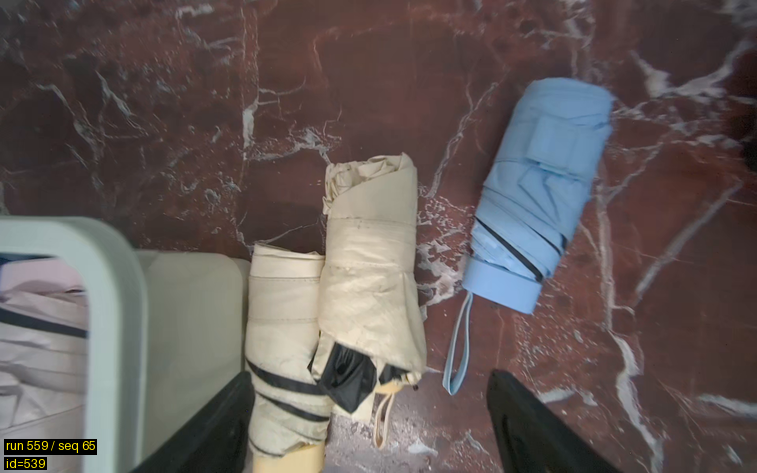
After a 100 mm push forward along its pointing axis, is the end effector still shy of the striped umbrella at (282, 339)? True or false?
False
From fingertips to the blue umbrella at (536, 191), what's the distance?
About 164 mm
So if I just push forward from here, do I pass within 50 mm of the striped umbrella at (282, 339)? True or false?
False
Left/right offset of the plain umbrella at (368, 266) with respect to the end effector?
Left: 3 mm
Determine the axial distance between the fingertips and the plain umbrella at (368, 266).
About 83 mm
